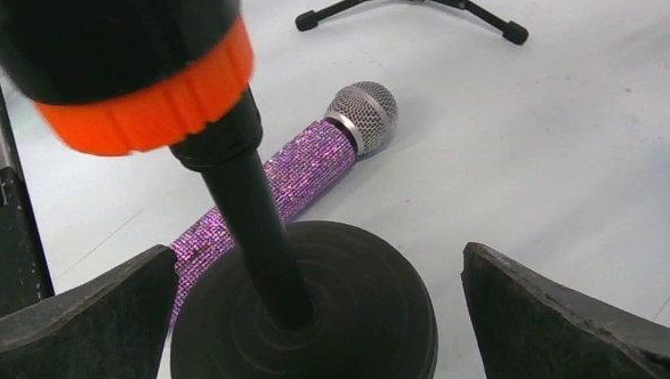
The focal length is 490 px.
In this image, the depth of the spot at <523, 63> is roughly 439 mm.
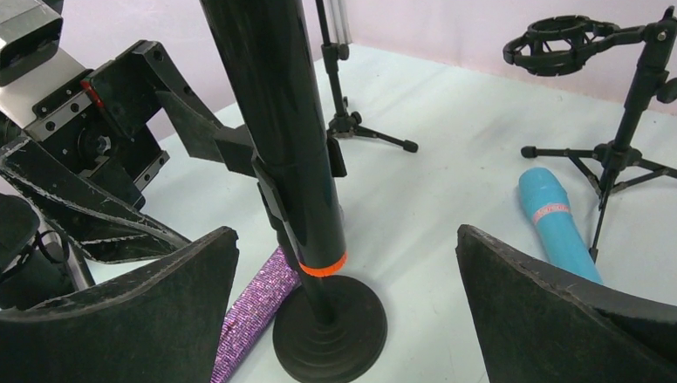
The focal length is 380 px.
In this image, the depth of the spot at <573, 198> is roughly 430 mm.
